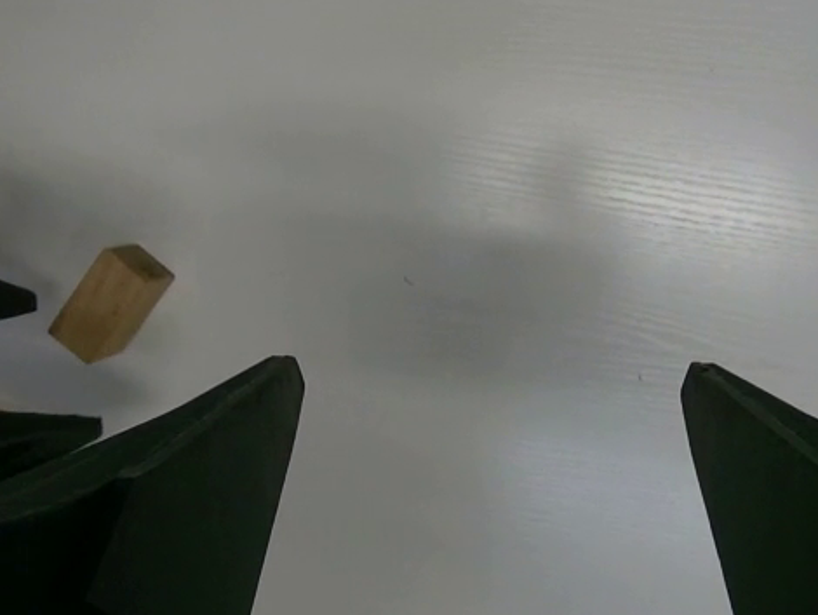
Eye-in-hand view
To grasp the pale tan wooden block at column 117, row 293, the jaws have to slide left.
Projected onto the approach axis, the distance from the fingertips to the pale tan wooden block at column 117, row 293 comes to 15.1 centimetres.
